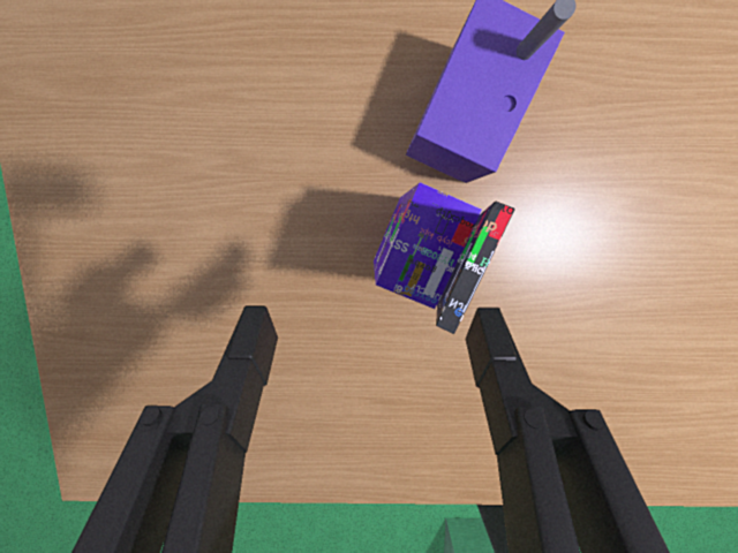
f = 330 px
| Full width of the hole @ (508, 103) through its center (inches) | 0.4 inches |
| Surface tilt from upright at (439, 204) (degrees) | 90° |
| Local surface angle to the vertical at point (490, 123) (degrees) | 90° |
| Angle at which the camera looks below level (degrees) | 80° |
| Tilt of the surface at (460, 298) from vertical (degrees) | 77° |
